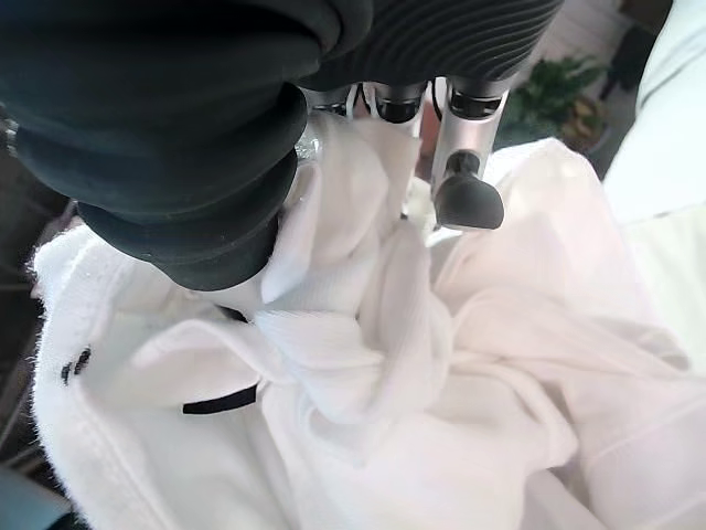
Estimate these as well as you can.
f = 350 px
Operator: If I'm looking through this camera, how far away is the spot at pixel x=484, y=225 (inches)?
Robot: Maybe 4.7in.
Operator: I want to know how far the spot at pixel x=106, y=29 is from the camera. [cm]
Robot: That's 3.6cm.
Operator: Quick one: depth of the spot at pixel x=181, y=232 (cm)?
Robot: I'd estimate 6.6cm.
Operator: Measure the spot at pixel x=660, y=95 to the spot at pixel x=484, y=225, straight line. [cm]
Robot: Approximately 118.6cm.
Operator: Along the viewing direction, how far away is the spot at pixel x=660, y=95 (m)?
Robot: I'd say 0.881m.
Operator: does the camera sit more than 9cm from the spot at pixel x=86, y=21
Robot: No
